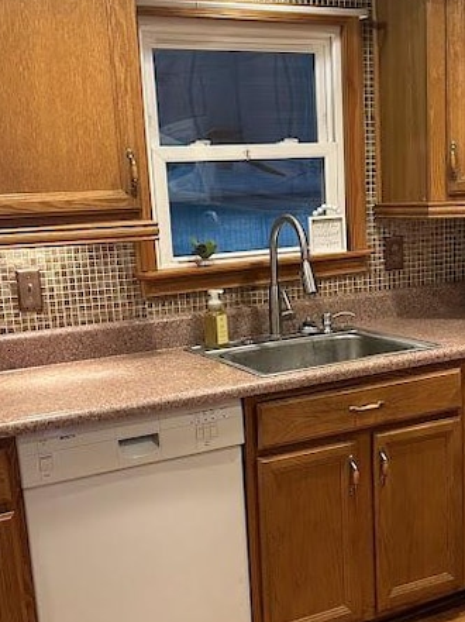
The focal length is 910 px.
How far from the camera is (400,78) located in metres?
3.15

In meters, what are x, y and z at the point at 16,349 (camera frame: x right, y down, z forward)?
(-0.64, 0.12, 2.78)

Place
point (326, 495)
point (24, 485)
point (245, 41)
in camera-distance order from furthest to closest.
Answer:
point (245, 41), point (326, 495), point (24, 485)

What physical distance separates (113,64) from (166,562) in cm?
133

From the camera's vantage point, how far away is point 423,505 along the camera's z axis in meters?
2.80

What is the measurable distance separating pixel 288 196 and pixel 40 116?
1056 mm

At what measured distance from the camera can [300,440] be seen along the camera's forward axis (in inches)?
101

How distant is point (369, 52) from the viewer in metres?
3.26

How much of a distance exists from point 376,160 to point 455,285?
58cm

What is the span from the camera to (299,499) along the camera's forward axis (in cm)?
259

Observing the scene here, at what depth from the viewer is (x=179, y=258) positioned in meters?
3.07

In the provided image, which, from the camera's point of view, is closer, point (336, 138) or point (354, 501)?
point (354, 501)

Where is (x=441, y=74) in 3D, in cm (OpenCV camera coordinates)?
(68, -76, 299)

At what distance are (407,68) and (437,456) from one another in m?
1.30

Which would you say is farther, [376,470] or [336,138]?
[336,138]

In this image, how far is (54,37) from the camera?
247 cm

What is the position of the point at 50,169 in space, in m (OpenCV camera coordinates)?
(-0.47, -0.36, 2.48)

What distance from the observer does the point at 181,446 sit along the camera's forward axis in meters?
2.40

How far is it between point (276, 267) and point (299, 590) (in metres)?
1.05

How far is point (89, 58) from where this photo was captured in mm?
2508

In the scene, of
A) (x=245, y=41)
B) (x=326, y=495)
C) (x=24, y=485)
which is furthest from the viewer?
(x=245, y=41)

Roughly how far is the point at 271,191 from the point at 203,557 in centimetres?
134

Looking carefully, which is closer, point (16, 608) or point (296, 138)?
point (16, 608)
